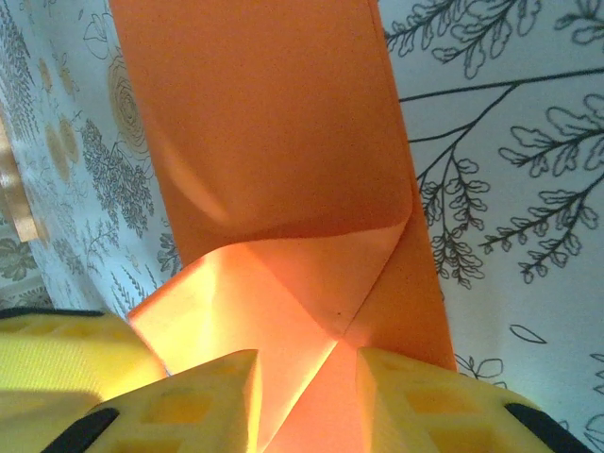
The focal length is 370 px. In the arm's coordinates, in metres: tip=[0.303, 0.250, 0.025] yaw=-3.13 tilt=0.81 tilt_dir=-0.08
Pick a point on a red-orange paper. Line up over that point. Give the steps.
Red-orange paper: pixel (267, 96)
Spot straight below the gripper: (335, 347)
Error right in the image ≈ -0.023 m
Error up in the image ≈ 0.063 m
Image right, in the arm's axes = (cos(yaw), sin(yaw)) = (cos(-3.13), sin(-3.13)) = (-1.000, -0.012)
Image up, in the arm's axes = (-sin(yaw), cos(yaw)) = (0.012, -1.000)
Move = error right × image right + error up × image up = -0.023 × (-1.000, -0.012) + 0.063 × (0.012, -1.000) = (0.024, -0.063) m
New position = tip + move = (0.303, 0.250) + (0.024, -0.063) = (0.327, 0.187) m
Length of the move = √(0.024² + (-0.063)²) = 0.067 m
Already lined up (within 0.02 m)? 0.067 ≥ 0.02, so no
